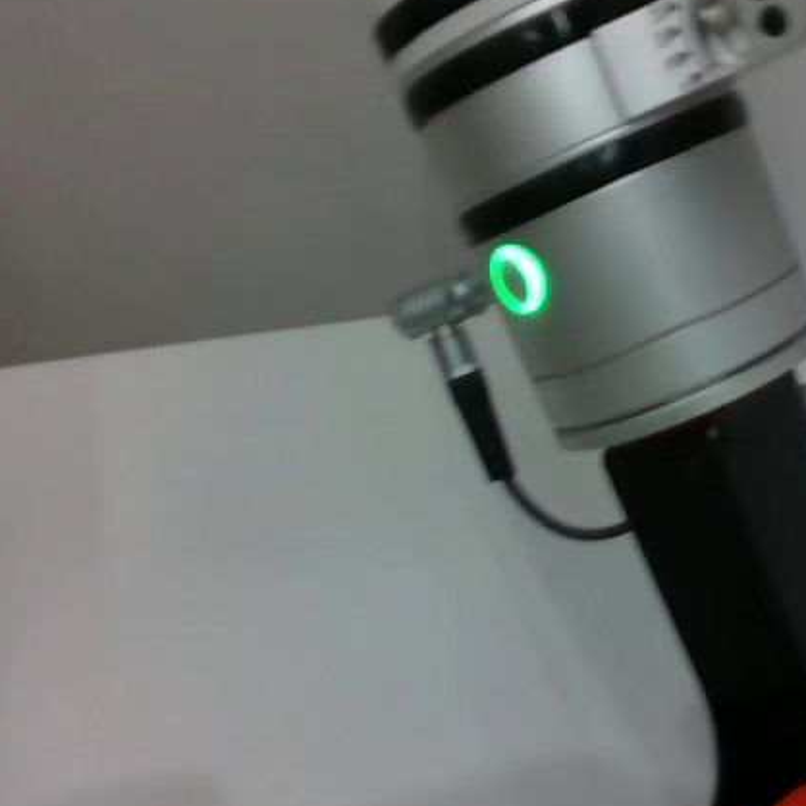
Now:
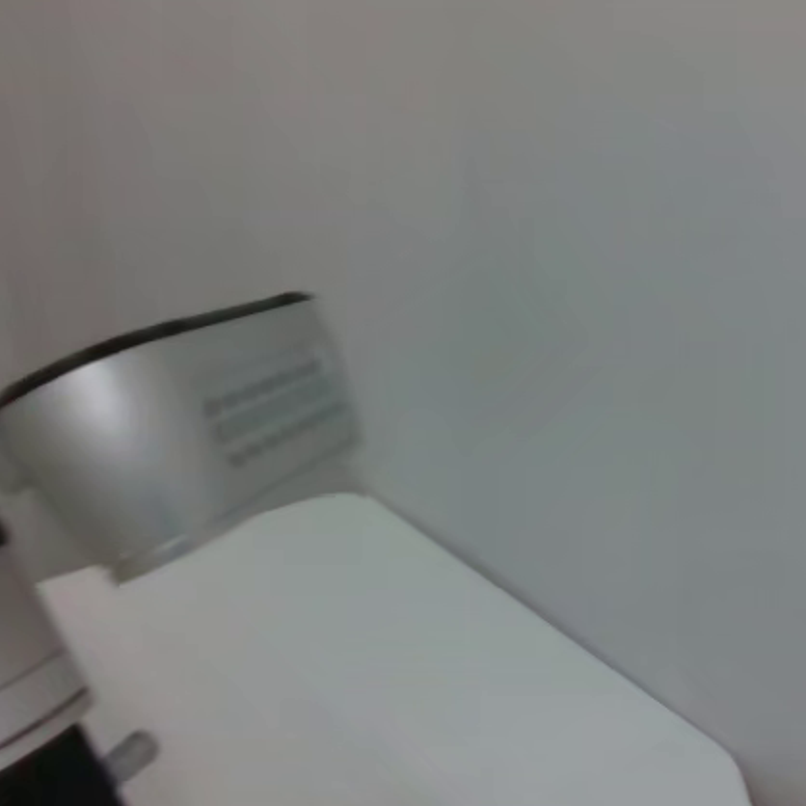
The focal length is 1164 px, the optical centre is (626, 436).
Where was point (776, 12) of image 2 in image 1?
out of view
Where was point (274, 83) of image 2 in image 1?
out of view
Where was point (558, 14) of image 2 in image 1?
out of view
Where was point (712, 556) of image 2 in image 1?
out of view
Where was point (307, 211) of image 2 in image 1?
out of view
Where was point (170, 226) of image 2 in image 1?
out of view
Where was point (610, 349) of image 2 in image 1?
out of view
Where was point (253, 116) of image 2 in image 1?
out of view
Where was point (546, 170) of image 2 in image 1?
out of view
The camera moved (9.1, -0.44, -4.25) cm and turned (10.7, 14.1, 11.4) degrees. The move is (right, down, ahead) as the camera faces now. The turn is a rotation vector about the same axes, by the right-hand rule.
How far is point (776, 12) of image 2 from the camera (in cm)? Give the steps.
Match in image 1: out of view, so can't triangulate
Depth by eye ≈ 43.1 cm
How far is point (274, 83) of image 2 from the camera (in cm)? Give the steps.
Match in image 1: out of view, so can't triangulate
Depth by eye ≈ 70.9 cm
